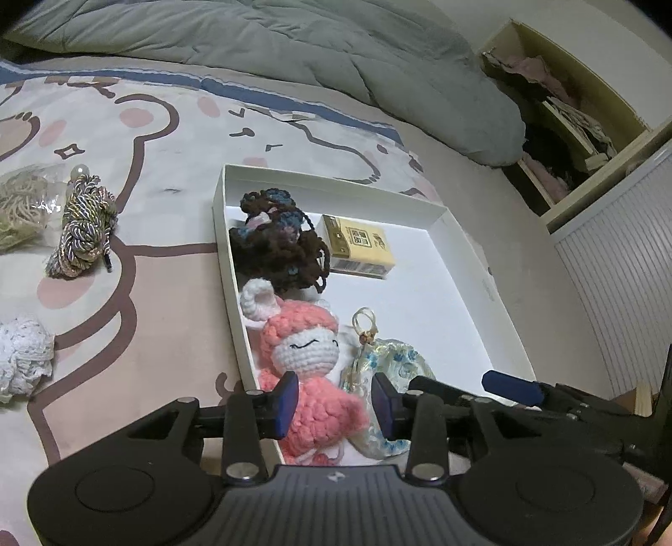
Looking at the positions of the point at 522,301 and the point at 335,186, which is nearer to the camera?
the point at 335,186

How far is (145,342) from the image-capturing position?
0.18 m

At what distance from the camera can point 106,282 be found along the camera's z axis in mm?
183

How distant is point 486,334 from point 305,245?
27.4 cm

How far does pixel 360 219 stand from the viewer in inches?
14.63

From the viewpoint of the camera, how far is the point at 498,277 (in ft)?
1.78

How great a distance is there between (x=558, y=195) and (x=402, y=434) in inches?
48.12

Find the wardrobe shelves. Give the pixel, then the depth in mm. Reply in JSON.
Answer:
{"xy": [558, 126], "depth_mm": 848}

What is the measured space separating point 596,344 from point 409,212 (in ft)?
2.96

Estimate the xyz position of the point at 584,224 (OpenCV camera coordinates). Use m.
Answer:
(0.871, -0.292, 0.813)

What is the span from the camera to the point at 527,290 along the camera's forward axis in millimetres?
594

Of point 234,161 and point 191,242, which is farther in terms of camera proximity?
point 234,161

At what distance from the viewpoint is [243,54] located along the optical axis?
43.5 centimetres

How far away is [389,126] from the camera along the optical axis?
0.59 metres

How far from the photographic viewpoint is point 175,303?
211 mm

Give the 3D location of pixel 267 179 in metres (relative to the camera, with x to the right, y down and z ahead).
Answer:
(-0.063, -0.120, 0.272)

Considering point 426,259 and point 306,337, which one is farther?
point 426,259

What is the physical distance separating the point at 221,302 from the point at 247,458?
18.5 centimetres

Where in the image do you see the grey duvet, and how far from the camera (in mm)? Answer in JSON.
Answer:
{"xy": [294, 55], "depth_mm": 483}
